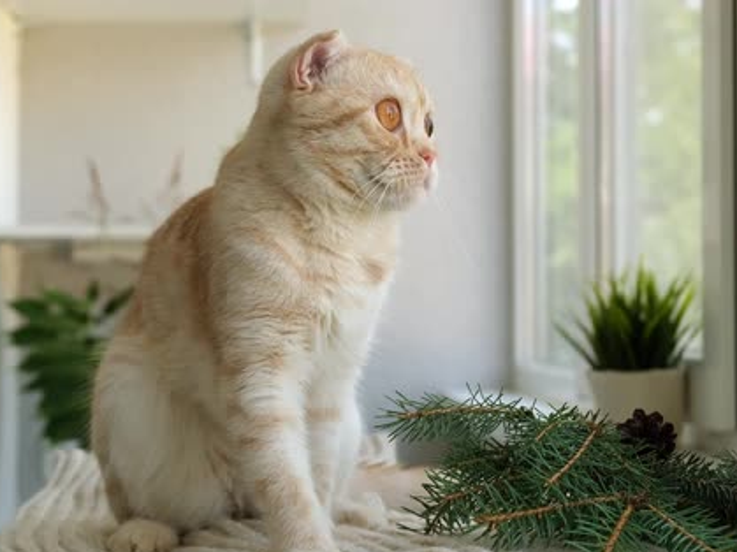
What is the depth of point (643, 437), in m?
0.723
